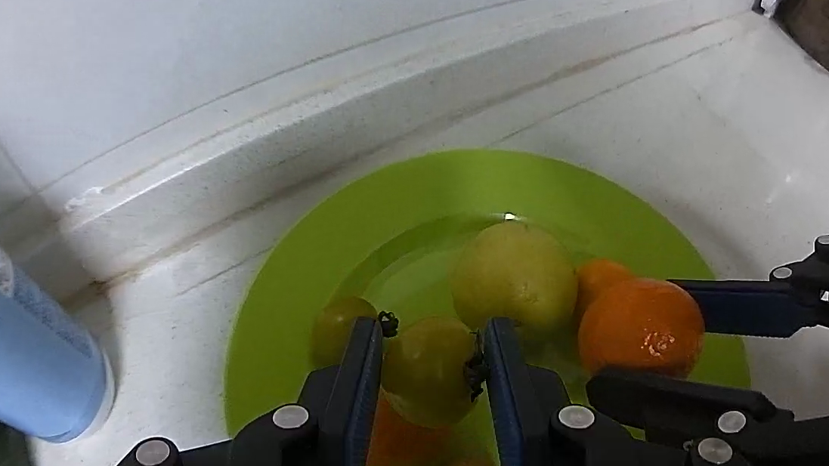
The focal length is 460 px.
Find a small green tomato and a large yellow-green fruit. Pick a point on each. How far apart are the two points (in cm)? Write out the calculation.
Small green tomato: at (431, 372), depth: about 10.5 cm
Large yellow-green fruit: at (514, 282), depth: about 16.1 cm
Difference in the image plane: about 3.2 cm
Depth difference = 16.1 - 10.5 = 5.6 cm
Distance = sqrt(difference in the image plane^2 + depth difference^2) = sqrt(3.2^2 + 5.6^2) = 6.4 cm
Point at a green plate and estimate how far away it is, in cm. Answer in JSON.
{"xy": [639, 235], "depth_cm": 21.1}
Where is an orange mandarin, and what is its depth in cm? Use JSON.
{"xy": [642, 327], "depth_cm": 12.3}
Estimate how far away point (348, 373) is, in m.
0.093
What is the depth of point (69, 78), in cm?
14.0
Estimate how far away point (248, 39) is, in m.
0.184
